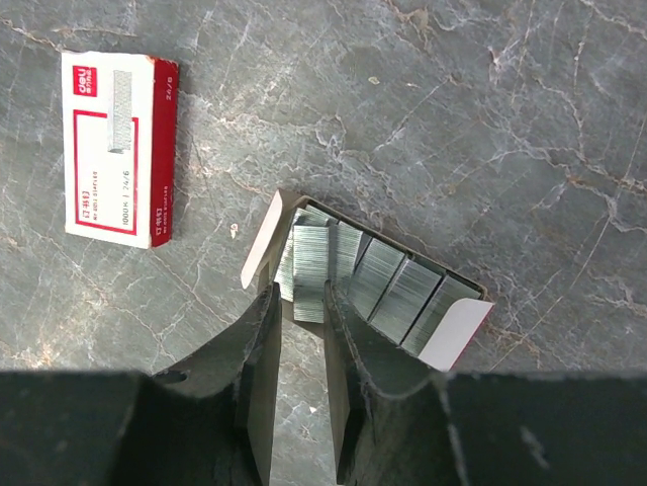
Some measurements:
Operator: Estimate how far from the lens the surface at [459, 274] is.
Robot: about 15.2 cm
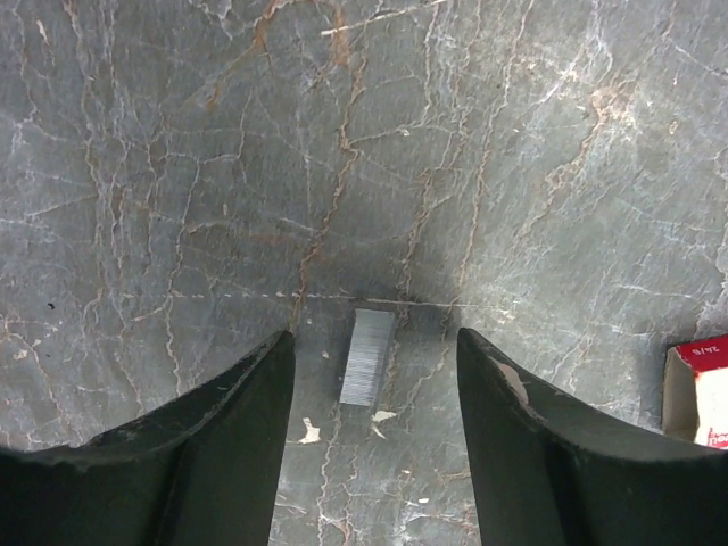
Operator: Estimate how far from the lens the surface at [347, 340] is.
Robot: about 15.4 cm
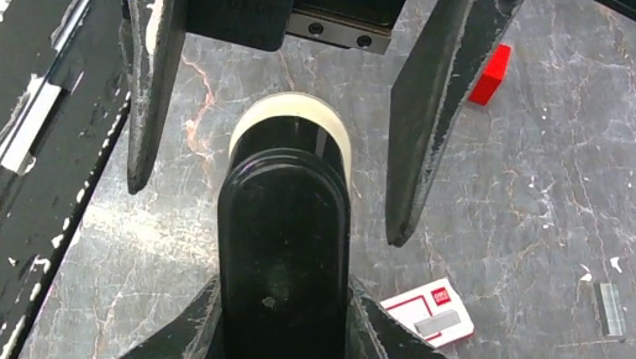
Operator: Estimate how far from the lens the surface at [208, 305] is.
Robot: about 11.3 cm
